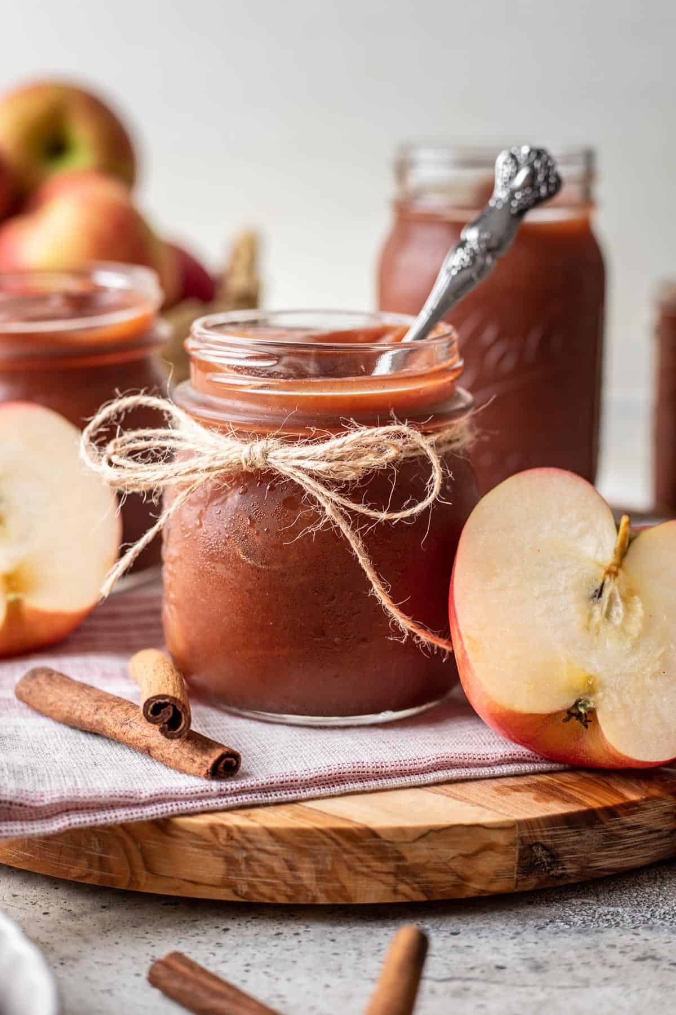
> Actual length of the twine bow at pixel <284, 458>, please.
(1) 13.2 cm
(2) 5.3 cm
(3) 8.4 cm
(3) 8.4 cm
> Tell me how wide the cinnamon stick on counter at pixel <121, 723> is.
0.9 cm.
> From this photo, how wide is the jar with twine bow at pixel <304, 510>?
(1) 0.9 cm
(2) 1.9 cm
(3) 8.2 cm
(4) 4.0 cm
(3) 8.2 cm
